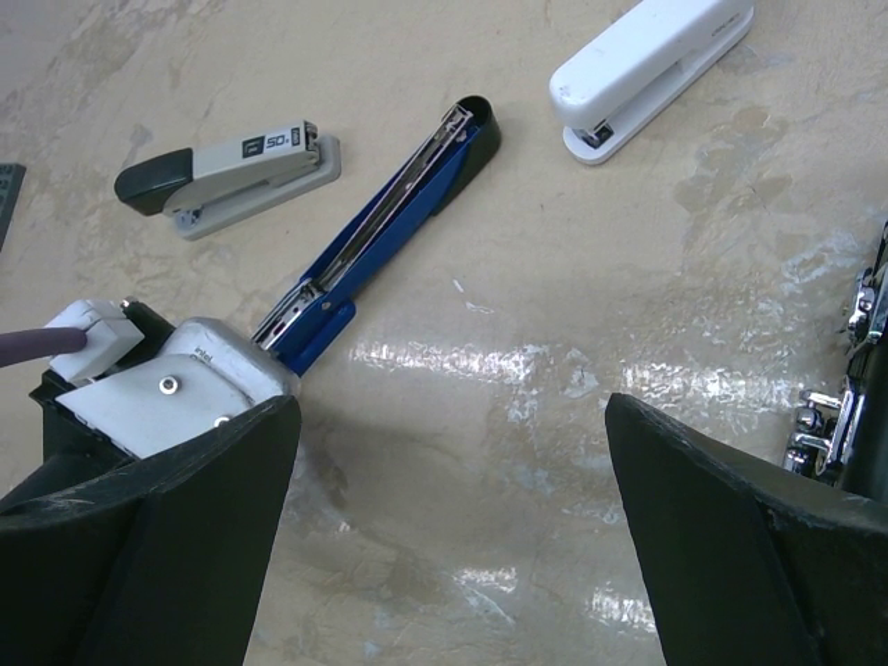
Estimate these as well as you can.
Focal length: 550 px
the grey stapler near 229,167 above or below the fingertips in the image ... above
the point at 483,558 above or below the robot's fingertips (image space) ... below
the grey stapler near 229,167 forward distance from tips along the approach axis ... 22.4 cm
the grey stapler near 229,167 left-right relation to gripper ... left
